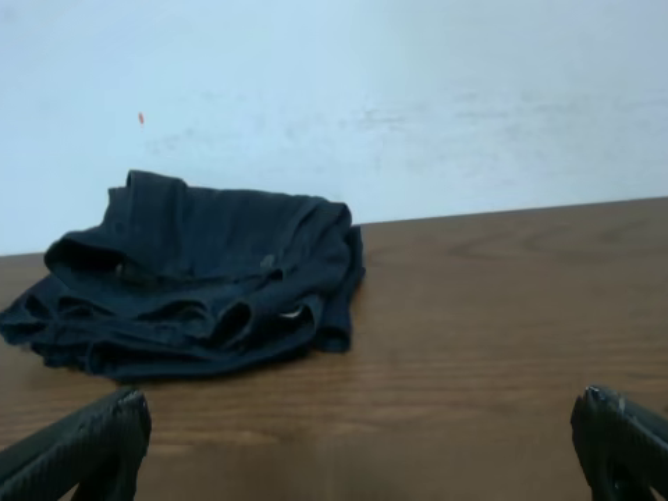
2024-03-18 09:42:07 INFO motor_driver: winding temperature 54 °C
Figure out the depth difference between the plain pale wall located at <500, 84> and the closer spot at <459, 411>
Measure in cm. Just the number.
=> 21.8
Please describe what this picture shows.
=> The picture shows a bundle of dark navy cloth lying on a brown wooden surface in front of a pale wall, with two black gripper fingers visible at the lower corners.
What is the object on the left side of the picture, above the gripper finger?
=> It is a crumpled, loosely folded piece of dark navy fabric.
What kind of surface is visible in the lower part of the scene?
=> It is a brown surface with a wood-grain appearance.
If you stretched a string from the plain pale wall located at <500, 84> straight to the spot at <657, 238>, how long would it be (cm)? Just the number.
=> 27.7
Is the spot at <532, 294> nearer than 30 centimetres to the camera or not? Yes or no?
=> no
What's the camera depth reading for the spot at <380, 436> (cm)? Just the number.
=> 32.5
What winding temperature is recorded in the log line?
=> The recorded winding temperature is 54 °C.
